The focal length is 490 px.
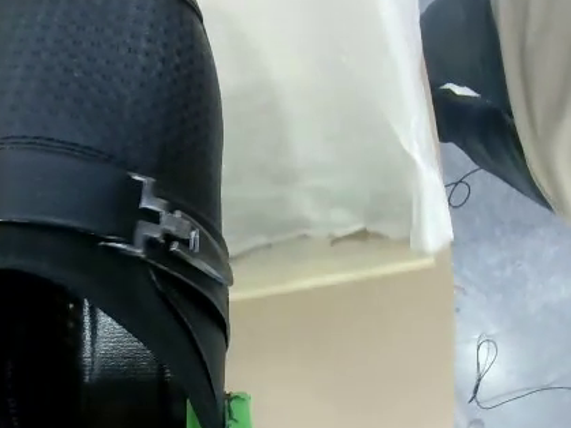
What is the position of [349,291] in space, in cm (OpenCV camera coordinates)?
(5.6, 6.5, 41.9)

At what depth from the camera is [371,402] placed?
1.430 ft

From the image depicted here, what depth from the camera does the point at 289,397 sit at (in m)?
0.433

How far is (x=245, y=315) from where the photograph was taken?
419 mm

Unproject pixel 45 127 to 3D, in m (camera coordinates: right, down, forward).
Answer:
(-0.050, -0.019, 0.095)

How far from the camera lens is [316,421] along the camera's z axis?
43.8cm

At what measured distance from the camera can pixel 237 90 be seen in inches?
15.35

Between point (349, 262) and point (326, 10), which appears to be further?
point (326, 10)

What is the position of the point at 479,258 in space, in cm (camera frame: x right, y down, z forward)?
(56.1, 11.6, 135.1)

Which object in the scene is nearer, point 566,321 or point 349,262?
point 349,262

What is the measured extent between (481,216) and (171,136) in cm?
135.2

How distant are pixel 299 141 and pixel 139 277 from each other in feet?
1.026

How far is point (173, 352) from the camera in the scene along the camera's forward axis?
0.312ft

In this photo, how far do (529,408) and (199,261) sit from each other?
1698 mm

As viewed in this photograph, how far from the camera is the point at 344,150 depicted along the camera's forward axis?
0.398 metres

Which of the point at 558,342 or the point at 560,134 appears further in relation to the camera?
the point at 558,342

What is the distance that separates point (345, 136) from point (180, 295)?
1.020 feet

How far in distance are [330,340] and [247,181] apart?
0.155 m

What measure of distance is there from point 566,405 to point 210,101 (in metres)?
1.789

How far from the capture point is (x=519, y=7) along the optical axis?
44.7 cm

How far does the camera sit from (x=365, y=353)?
0.428 m

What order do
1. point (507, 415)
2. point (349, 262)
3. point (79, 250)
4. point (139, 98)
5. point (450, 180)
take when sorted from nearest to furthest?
point (79, 250)
point (139, 98)
point (349, 262)
point (450, 180)
point (507, 415)

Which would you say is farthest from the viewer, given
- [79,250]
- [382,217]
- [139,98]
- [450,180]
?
[450,180]
